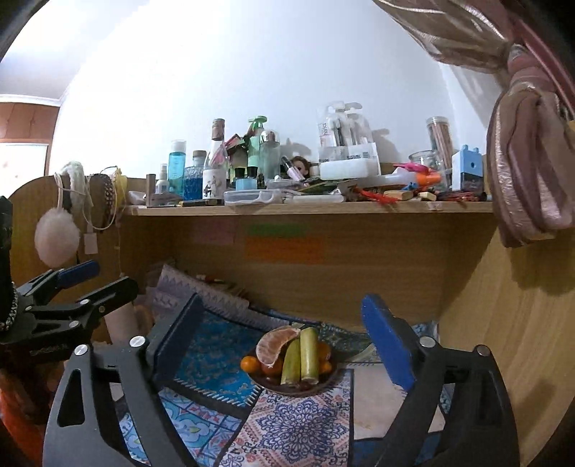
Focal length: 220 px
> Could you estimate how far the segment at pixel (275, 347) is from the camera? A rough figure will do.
Roughly 40 cm.
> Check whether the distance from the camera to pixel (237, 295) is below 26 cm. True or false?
False.
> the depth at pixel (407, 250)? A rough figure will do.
Roughly 46 cm.
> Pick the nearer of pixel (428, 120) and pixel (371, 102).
Pixel (428, 120).
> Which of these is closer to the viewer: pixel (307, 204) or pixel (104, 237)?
Pixel (307, 204).
